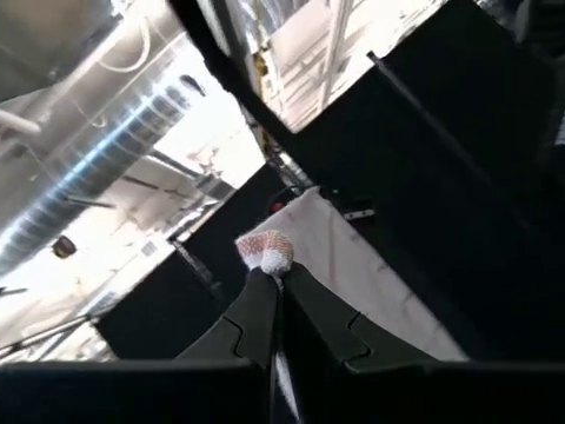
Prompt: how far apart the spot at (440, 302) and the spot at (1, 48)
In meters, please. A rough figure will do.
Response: Around 1.9 meters, point to point.

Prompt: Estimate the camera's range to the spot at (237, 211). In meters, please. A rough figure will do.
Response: 1.6 meters, roughly.

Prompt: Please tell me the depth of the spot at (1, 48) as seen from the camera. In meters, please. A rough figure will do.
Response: Looks like 1.3 meters.

